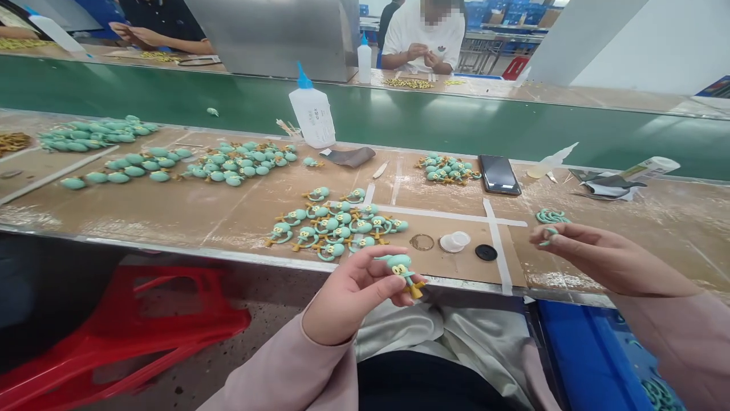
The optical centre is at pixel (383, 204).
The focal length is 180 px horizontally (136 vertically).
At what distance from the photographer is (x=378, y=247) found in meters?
0.190

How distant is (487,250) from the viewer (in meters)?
0.310

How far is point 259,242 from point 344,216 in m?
0.151

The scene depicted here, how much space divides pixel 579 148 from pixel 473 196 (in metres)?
1.927

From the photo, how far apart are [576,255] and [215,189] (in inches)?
24.26

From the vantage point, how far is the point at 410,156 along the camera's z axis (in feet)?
1.598

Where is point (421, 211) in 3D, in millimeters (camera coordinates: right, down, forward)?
(74, 17, 356)

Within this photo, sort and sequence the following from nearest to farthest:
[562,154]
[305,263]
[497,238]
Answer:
[305,263]
[497,238]
[562,154]

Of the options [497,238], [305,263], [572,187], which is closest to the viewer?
[305,263]

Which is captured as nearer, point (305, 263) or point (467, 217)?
point (305, 263)

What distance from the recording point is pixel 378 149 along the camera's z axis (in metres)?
0.509

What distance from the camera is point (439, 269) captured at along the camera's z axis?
0.286m

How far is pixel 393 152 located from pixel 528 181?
14.12 inches

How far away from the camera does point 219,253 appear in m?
0.294

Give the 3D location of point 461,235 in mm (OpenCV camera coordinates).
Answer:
(121, 62, 282)

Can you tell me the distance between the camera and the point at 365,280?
197mm

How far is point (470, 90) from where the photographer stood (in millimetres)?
885

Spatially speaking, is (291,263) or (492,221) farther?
(492,221)

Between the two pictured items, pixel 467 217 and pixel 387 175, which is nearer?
pixel 467 217

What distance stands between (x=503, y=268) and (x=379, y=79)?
46.15 inches

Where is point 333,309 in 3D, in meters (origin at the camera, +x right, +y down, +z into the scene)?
(-0.044, 0.120, 0.157)

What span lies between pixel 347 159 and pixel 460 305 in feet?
1.689

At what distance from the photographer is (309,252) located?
29.8 cm
